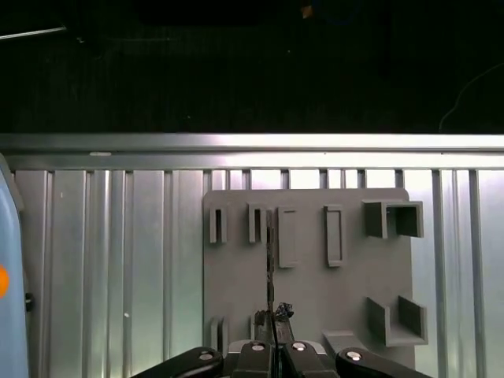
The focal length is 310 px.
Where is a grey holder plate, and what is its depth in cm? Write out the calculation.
Pixel: (343, 248)
Edge pixels: (203, 278), (410, 277)
Apparent size = √((410 − 203)² + (278 − 277)²) = 207 px
Actual size ≈ 20.6 cm
Distance = focal length × actual size ÷ apparent size = 310 × 20.6 ÷ 207 = 30.9 cm
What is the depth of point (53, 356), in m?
0.305
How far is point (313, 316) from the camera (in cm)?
30.7
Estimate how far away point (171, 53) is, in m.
1.119
